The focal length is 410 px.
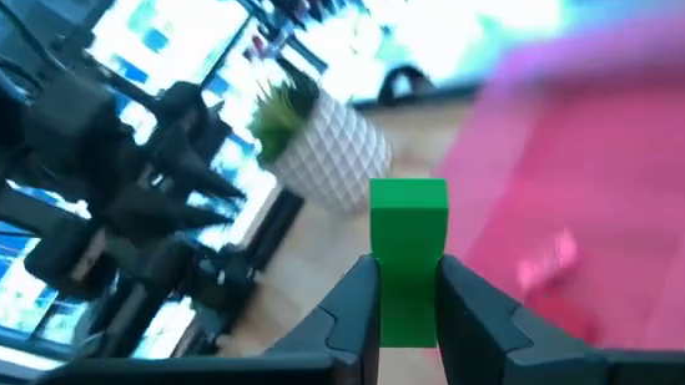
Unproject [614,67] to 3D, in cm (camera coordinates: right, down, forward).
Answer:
(21.4, -9.8, 30.4)

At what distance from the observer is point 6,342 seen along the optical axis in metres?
2.888

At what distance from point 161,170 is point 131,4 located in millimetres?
3360

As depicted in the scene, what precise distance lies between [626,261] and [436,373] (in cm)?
16.1

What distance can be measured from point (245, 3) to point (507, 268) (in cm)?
347.8

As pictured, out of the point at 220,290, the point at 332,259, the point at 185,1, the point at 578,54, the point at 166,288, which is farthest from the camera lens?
the point at 185,1

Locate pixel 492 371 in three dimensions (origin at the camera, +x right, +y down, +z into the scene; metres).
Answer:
(0.025, 0.029, 0.063)

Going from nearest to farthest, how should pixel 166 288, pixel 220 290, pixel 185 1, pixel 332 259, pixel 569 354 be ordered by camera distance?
pixel 569 354, pixel 332 259, pixel 166 288, pixel 220 290, pixel 185 1

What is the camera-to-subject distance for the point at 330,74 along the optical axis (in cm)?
348.8

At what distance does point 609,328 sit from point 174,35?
3.565 metres

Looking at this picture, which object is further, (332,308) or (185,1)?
(185,1)

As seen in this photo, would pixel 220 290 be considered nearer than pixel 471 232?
No

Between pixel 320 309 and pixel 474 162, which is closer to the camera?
pixel 320 309

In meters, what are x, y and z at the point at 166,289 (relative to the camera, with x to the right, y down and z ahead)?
(-0.241, 0.134, 0.572)

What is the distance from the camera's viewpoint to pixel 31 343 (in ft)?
9.704

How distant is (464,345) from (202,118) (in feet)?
1.181

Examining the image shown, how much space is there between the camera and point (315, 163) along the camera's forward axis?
0.484m

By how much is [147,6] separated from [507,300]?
366.5cm

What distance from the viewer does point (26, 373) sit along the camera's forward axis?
261.4cm

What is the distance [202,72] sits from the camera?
10.956 ft

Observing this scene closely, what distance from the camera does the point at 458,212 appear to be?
0.342 metres

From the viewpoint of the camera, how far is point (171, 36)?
322.3cm

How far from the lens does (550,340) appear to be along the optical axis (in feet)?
0.199
